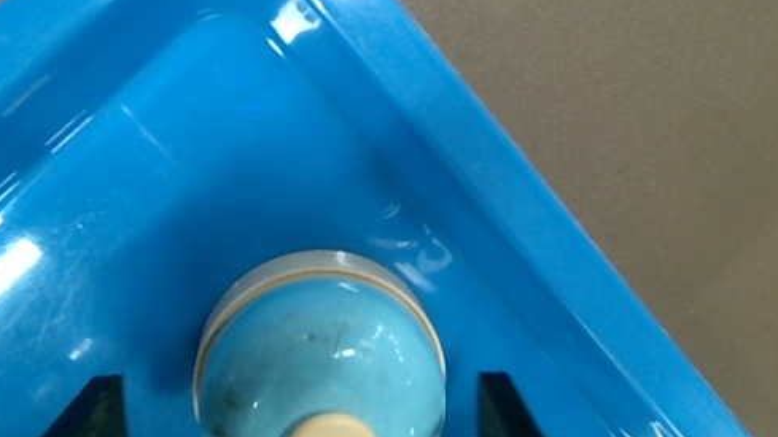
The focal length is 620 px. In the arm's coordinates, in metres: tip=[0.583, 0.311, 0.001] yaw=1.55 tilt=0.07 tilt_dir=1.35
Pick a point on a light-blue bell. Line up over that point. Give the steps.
Light-blue bell: at (323, 393)
Where the gripper would land: (300, 386)
Offset right in the image ≈ 0.005 m
Offset up in the image ≈ 0.016 m
Image right, in the arm's axes = (cos(yaw), sin(yaw)) = (cos(1.55), sin(1.55)) = (0.021, 1.000)
Image up, in the arm's axes = (-sin(yaw), cos(yaw)) = (-1.000, 0.021)
Move = offset right × image right + offset up × image up = 0.005 × (0.021, 1.000) + 0.016 × (-1.000, 0.021) = (-0.016, 0.005) m
Target = tip + move = (0.583, 0.311) + (-0.016, 0.005) = (0.567, 0.316) m
Distance to move = √((-0.016)² + 0.005²) = 0.017 m
Already lined up (within 0.02 m)? 0.017 < 0.02, so yes
